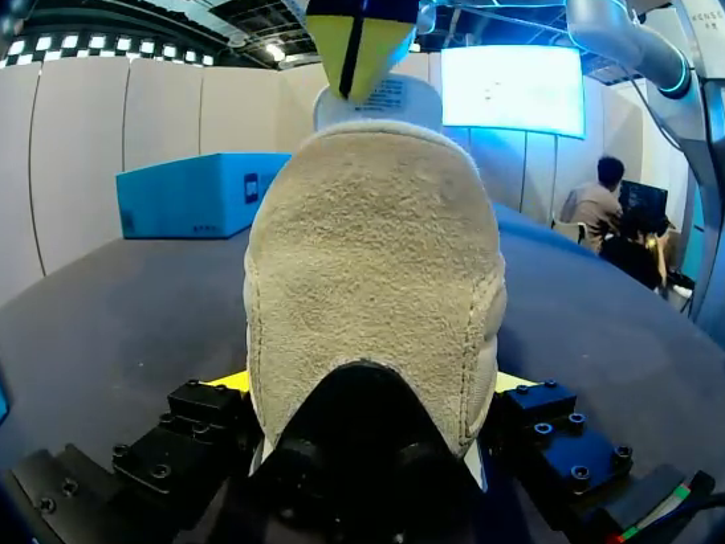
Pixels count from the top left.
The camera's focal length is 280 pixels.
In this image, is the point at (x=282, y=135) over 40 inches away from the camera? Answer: Yep.
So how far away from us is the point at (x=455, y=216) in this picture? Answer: Somewhere near 2.9 inches.
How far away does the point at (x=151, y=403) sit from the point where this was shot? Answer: The depth is 4.5 inches.
